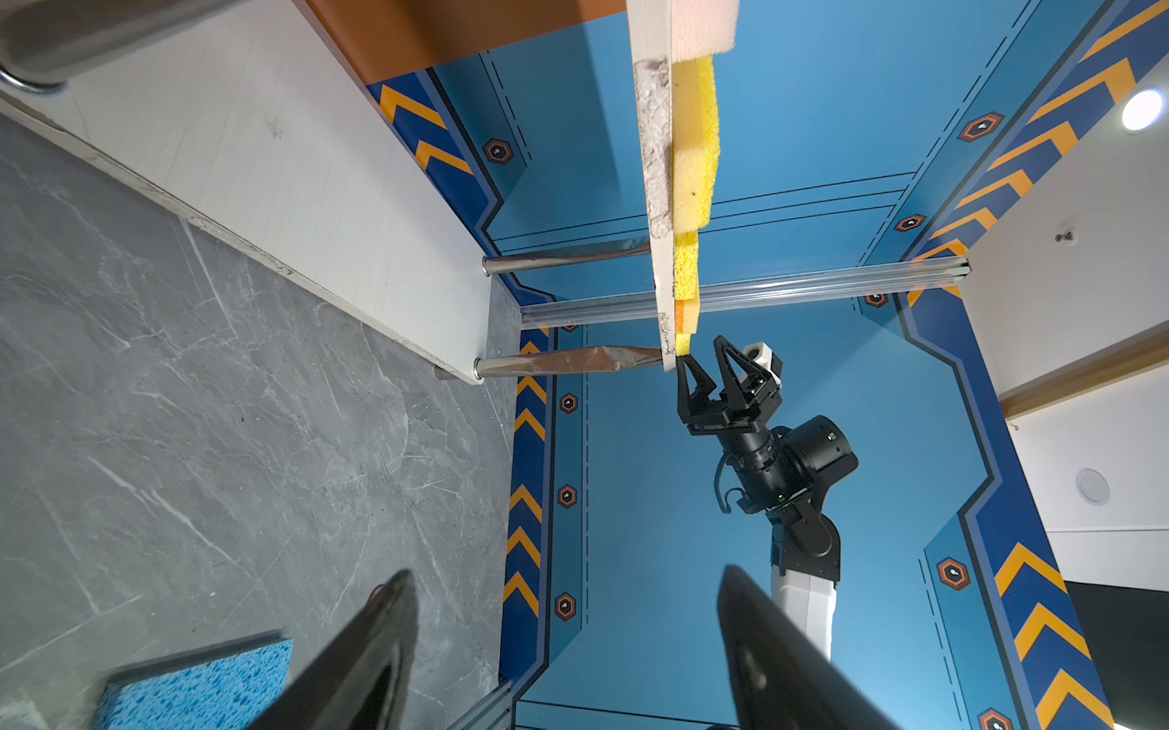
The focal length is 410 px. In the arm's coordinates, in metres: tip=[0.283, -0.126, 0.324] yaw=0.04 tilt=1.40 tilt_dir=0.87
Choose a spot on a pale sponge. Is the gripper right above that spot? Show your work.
Pale sponge: at (704, 28)
Spot straight below the gripper: left of the picture
Offset right in the picture ≈ 0.019 m
Offset up in the picture ≈ 0.187 m
Picture right, in the arm's axes = (cos(yaw), sin(yaw)) = (cos(0.04), sin(0.04)) = (0.999, 0.040)
Picture up, in the arm's axes = (-sin(yaw), cos(yaw)) = (-0.040, 0.999)
Move = offset right × picture right + offset up × picture up = 0.019 × (0.999, 0.040) + 0.187 × (-0.040, 0.999) = (0.012, 0.188) m
Goal = tip + move = (0.283, -0.126) + (0.012, 0.188) = (0.295, 0.062) m
Distance to move = √(0.012² + 0.188²) = 0.188 m
Lined up (within 0.02 m)? 0.188 ≥ 0.02, so no
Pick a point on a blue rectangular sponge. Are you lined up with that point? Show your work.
Blue rectangular sponge: at (213, 695)
Spot straight below the gripper: left of the picture
Offset right in the picture ≈ 0.174 m
Offset up in the picture ≈ -0.092 m
Picture right, in the arm's axes = (cos(yaw), sin(yaw)) = (cos(0.04), sin(0.04)) = (0.999, 0.040)
Picture up, in the arm's axes = (-sin(yaw), cos(yaw)) = (-0.040, 0.999)
Move = offset right × picture right + offset up × picture up = 0.174 × (0.999, 0.040) + (-0.092) × (-0.040, 0.999) = (0.178, -0.085) m
Goal = tip + move = (0.283, -0.126) + (0.178, -0.085) = (0.461, -0.211) m
Distance to move = √(0.178² + (-0.085)²) = 0.197 m
Lined up (within 0.02 m)? 0.197 ≥ 0.02, so no
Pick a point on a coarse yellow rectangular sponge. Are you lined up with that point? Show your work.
Coarse yellow rectangular sponge: at (696, 102)
Spot straight below the gripper: left of the picture
Offset right in the picture ≈ 0.051 m
Offset up in the picture ≈ 0.188 m
Picture right, in the arm's axes = (cos(yaw), sin(yaw)) = (cos(0.04), sin(0.04)) = (0.999, 0.040)
Picture up, in the arm's axes = (-sin(yaw), cos(yaw)) = (-0.040, 0.999)
Move = offset right × picture right + offset up × picture up = 0.051 × (0.999, 0.040) + 0.188 × (-0.040, 0.999) = (0.043, 0.190) m
Goal = tip + move = (0.283, -0.126) + (0.043, 0.190) = (0.326, 0.064) m
Distance to move = √(0.043² + 0.190²) = 0.195 m
Lined up (within 0.02 m)? 0.195 ≥ 0.02, so no
